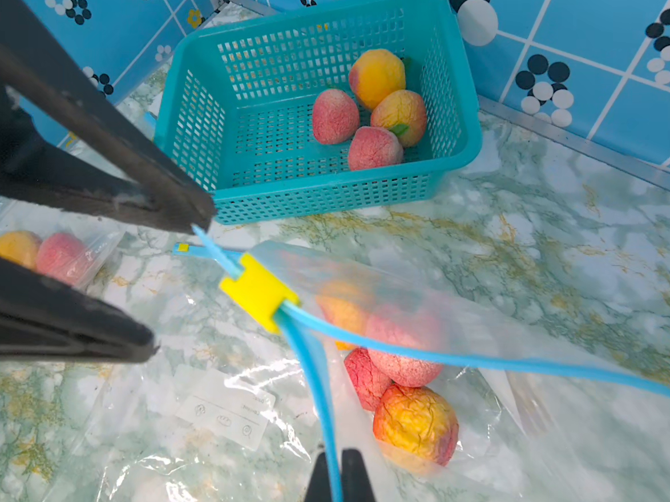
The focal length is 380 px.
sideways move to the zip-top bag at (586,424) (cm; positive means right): 23.5
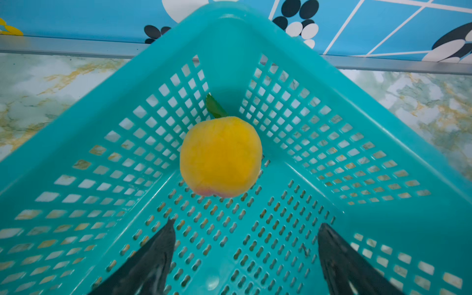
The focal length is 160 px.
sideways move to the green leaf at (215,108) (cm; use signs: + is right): -3.1
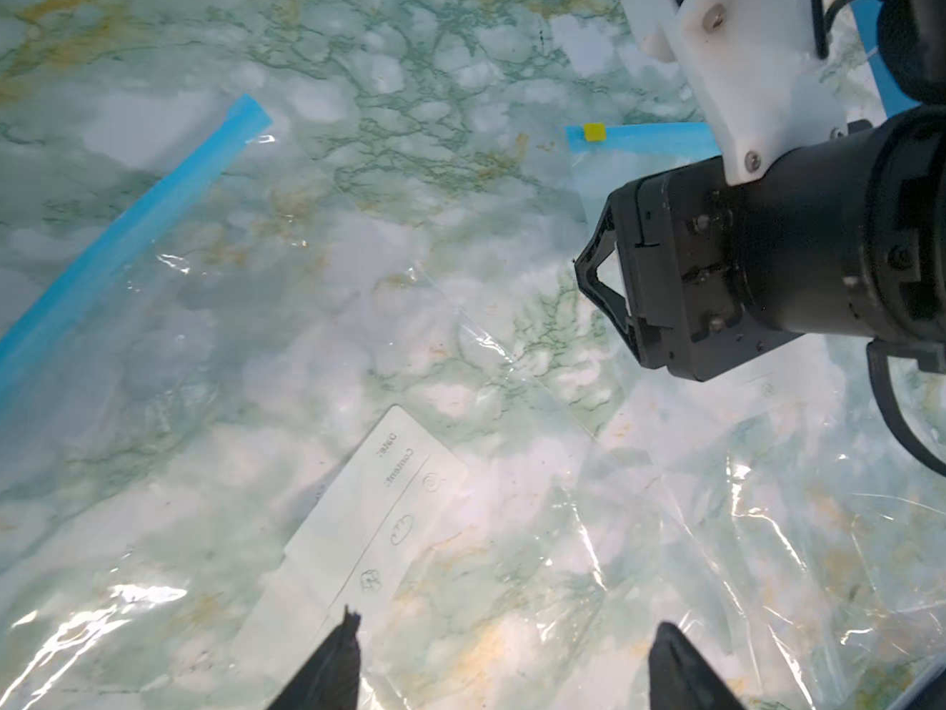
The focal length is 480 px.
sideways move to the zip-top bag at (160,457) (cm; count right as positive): -14.7
